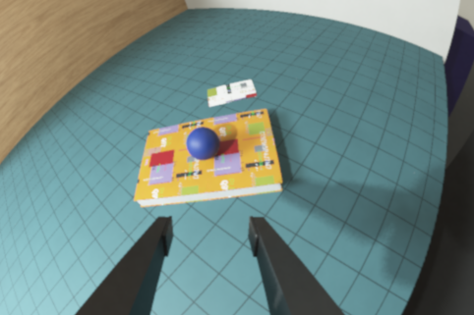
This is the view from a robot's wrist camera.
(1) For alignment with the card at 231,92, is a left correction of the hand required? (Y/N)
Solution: N
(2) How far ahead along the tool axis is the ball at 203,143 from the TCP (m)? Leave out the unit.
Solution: 0.134
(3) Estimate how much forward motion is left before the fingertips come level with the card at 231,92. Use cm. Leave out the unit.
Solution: 29.0
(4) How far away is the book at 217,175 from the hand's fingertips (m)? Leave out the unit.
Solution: 0.138
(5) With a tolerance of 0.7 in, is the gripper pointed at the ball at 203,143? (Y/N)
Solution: N
